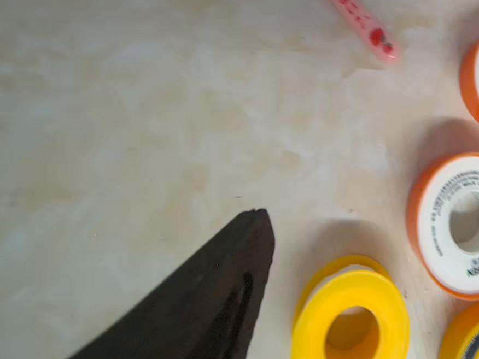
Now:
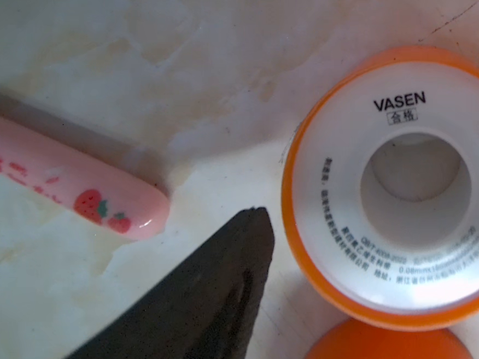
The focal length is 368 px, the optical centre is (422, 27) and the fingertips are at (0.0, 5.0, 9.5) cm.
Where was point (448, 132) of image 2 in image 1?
out of view
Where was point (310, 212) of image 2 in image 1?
out of view
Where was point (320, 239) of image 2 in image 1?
out of view
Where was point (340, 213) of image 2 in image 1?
out of view
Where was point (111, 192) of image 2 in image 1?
[386, 34]
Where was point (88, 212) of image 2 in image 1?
[374, 37]
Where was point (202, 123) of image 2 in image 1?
[419, 28]
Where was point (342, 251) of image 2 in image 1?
out of view
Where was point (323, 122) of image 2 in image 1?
out of view
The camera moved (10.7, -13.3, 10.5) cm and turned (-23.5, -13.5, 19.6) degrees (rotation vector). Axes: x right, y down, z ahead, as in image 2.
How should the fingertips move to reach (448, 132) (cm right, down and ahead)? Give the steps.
Same point in image 1: out of view, so can't triangulate
Depth ≈ 9.3 cm
Right of the camera ≈ 0.6 cm
Down from the camera ≈ 2.5 cm
From the fingertips = (right, down, depth) - fingertips = (0.6, 2.5, 9.3) - (0.0, 5.0, 9.5) = (0.6, -2.5, -0.2) cm
Would the fingertips close on that exact spot? no
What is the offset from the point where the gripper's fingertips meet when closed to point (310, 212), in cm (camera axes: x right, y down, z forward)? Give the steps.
Same point in image 1: out of view, so can't triangulate
Depth ≈ 9.2 cm
Right of the camera ≈ -2.8 cm
Down from the camera ≈ 4.3 cm
From the fingertips = (right, down, depth) - fingertips = (-2.8, 4.3, 9.2) - (0.0, 5.0, 9.5) = (-2.8, -0.7, -0.3) cm
Would the fingertips close on that exact spot? maybe
